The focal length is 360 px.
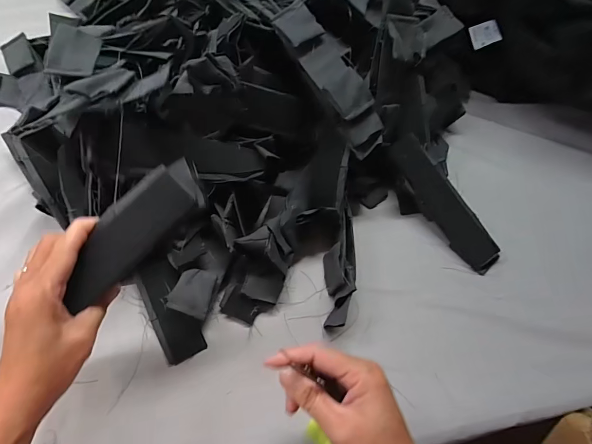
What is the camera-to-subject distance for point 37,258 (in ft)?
0.82

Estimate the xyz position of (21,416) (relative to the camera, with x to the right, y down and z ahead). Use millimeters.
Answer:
(-180, 127, 216)

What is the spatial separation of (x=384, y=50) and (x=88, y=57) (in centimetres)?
32.7

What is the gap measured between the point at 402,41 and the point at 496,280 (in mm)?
314

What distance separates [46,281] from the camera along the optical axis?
0.777ft

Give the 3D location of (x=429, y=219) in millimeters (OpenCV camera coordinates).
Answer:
(175, -4, 500)

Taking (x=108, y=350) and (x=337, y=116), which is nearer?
(x=108, y=350)

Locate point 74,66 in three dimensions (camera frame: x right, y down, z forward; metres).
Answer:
(-0.217, -0.152, 0.328)

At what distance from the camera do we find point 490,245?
476 millimetres

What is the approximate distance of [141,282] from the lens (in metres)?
0.40

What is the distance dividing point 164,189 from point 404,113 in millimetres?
343

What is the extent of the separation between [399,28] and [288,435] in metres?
0.47

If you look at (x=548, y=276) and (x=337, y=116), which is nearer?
(x=337, y=116)

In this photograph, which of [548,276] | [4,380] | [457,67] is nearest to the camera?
[4,380]

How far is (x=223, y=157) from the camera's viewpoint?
1.319ft

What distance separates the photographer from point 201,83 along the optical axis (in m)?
0.36

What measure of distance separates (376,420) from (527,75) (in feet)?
1.94

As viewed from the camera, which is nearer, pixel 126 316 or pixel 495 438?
pixel 126 316

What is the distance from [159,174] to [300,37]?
0.793ft

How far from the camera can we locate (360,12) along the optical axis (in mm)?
438

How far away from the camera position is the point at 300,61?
1.369 ft

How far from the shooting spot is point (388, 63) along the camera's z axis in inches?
17.24

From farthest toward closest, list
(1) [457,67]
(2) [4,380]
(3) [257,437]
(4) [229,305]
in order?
(1) [457,67] → (4) [229,305] → (3) [257,437] → (2) [4,380]
